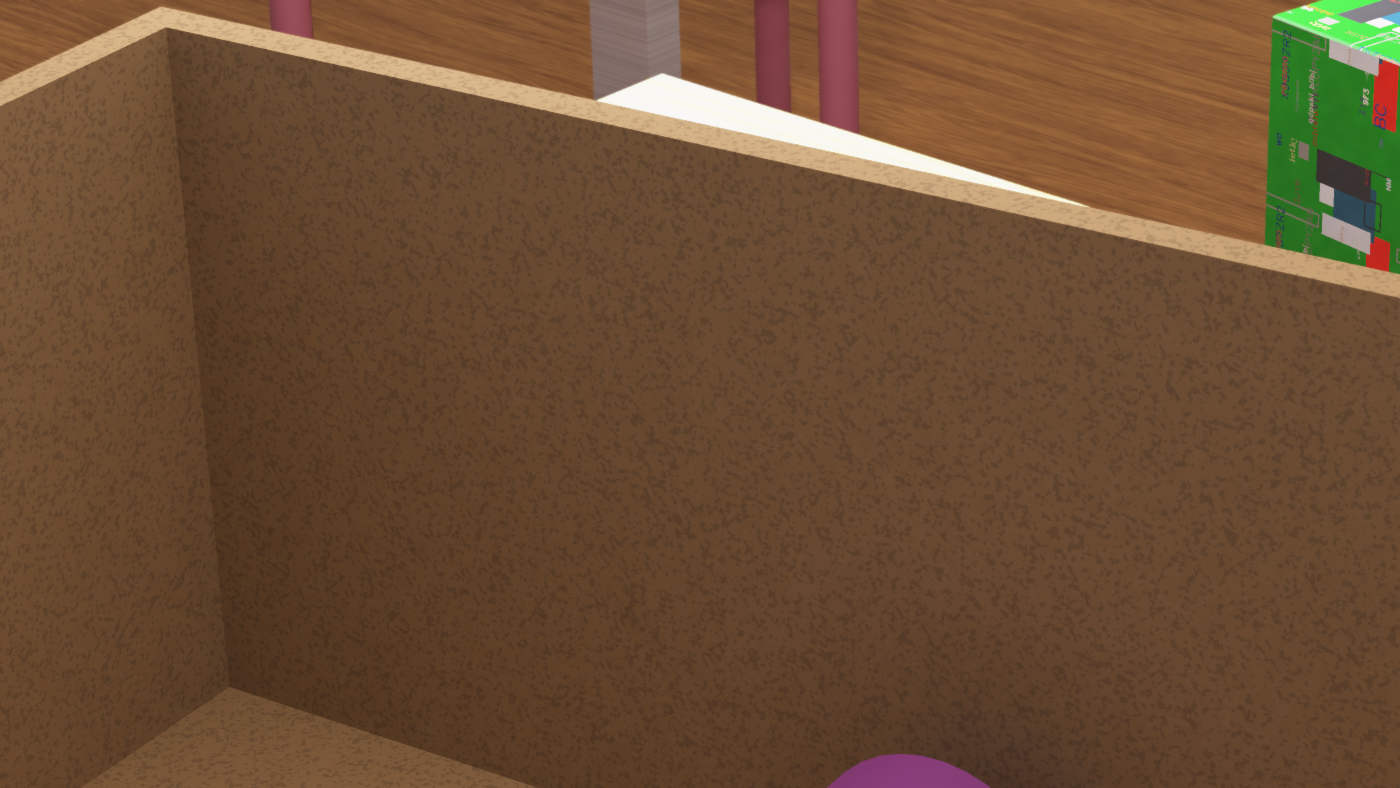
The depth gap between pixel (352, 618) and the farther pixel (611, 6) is 1.80 metres.
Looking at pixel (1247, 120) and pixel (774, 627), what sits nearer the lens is pixel (774, 627).
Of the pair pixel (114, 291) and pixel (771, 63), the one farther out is pixel (771, 63).
